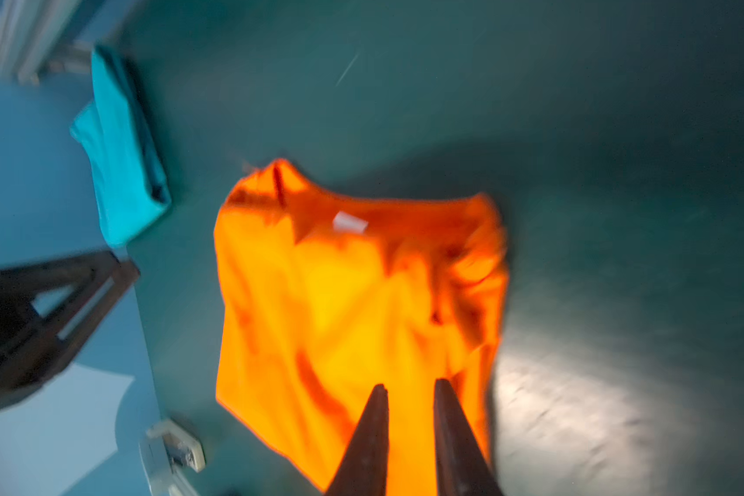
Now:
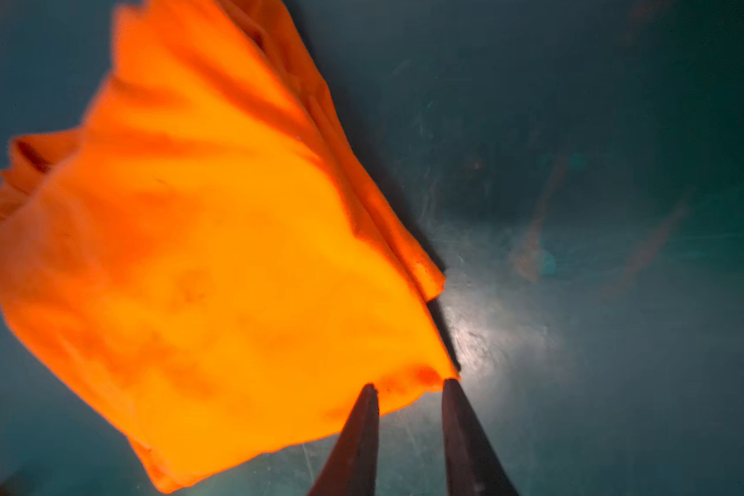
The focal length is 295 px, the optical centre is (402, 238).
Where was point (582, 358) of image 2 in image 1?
out of view
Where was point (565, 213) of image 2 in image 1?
out of view
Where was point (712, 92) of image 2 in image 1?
out of view
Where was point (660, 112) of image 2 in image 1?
out of view
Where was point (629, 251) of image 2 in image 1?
out of view
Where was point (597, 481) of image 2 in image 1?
out of view
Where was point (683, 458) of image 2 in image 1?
out of view
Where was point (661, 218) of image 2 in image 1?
out of view
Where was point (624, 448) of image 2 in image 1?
out of view
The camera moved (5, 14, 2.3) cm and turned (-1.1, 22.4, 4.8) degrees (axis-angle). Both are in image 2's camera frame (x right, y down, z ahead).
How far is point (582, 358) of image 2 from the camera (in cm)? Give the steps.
Match in image 1: out of view, so can't triangulate
Depth ≈ 14.6 cm
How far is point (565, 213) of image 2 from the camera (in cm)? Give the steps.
Match in image 1: out of view, so can't triangulate
Depth ≈ 13.4 cm
